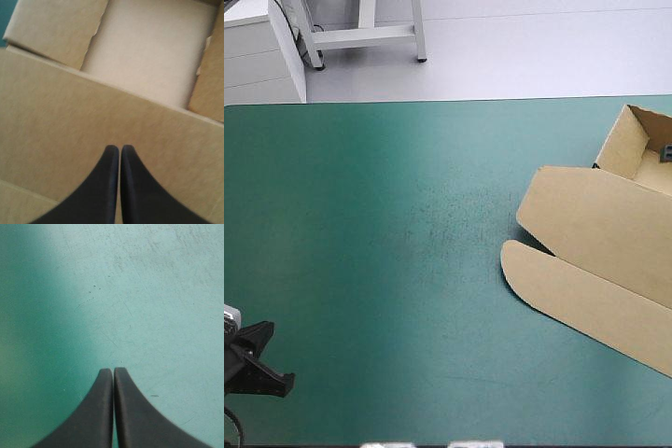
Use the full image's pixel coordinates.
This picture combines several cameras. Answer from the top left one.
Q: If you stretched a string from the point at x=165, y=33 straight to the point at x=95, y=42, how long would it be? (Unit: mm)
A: 108 mm.
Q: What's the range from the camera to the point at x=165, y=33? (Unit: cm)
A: 34.7 cm.
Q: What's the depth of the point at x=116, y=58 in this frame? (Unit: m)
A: 0.347 m.
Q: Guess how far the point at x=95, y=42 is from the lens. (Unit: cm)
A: 35.0 cm.
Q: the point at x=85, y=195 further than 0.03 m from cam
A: Yep.
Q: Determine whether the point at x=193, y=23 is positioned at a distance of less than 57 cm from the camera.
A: Yep.
